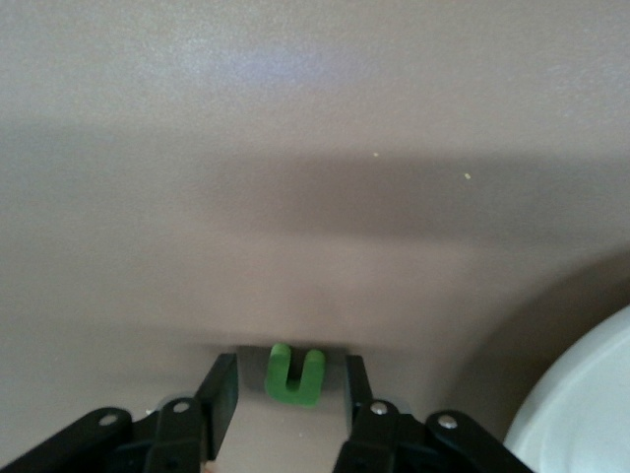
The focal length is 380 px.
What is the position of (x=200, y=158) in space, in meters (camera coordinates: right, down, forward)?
(-0.043, -0.029, 0.139)

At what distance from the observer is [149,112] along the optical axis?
0.445ft

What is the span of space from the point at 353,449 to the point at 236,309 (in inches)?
3.17

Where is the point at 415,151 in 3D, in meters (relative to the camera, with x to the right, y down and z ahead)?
(0.035, -0.031, 0.135)

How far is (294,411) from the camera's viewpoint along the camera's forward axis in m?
0.170

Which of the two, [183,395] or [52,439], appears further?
[183,395]

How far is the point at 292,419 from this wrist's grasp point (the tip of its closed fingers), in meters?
0.023

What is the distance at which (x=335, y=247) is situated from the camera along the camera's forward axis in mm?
147

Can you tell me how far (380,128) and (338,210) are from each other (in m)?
0.033

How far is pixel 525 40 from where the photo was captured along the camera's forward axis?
12.3 cm

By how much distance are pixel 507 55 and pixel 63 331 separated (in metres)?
0.204

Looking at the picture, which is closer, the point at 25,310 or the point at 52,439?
the point at 52,439

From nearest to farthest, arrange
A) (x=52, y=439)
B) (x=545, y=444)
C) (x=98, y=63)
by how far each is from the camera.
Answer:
(x=52, y=439) < (x=98, y=63) < (x=545, y=444)

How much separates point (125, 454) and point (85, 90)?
120 millimetres

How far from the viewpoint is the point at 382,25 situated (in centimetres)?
12.3

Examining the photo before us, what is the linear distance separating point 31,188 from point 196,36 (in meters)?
0.087

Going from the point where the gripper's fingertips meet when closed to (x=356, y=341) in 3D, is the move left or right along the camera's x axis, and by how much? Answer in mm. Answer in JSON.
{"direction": "right", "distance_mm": 27}

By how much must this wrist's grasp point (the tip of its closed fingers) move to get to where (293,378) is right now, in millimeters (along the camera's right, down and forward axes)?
(1, 1, 0)

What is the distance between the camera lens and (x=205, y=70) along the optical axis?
0.130 m

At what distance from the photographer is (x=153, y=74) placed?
0.132 meters

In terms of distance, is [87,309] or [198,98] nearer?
[198,98]

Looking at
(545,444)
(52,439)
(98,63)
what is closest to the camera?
(52,439)

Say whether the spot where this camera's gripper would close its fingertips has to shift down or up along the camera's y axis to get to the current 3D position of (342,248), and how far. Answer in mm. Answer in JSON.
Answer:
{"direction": "up", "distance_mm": 56}

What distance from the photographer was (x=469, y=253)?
0.144 metres

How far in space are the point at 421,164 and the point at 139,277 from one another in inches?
4.70

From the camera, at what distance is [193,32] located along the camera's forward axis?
127mm

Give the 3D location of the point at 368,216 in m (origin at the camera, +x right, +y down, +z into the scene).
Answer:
(0.019, -0.008, 0.142)
